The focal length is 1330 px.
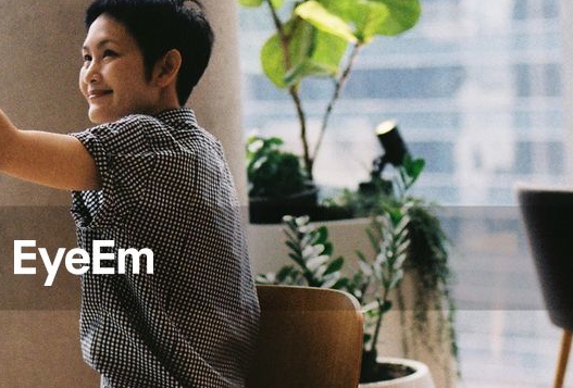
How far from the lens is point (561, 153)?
5402mm

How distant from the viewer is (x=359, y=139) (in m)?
5.16

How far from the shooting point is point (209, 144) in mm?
2304

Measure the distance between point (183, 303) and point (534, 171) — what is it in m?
3.40

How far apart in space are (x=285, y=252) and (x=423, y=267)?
0.45 m

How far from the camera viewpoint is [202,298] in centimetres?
222

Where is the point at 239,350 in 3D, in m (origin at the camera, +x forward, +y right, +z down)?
(2.31, -0.08, 0.27)

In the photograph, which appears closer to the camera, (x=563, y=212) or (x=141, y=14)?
(x=141, y=14)

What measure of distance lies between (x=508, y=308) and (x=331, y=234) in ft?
5.02

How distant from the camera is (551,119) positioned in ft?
17.6

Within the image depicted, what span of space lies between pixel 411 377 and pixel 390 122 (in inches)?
50.4

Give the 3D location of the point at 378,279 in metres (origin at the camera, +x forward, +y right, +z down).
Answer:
(3.95, 0.27, 0.25)

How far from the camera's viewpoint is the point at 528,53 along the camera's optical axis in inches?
210

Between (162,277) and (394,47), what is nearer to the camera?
(162,277)

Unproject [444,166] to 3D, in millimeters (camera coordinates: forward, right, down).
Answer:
(5322, 620, -106)

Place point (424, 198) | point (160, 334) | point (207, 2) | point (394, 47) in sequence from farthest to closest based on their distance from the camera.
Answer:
point (394, 47), point (424, 198), point (207, 2), point (160, 334)

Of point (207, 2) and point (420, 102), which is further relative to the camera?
point (420, 102)

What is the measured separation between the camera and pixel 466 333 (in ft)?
17.5

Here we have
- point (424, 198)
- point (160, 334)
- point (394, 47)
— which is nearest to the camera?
point (160, 334)

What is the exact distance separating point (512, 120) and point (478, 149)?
18 centimetres

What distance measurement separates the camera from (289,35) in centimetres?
446

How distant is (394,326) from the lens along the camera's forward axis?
4209 mm

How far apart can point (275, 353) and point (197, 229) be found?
12.9 inches
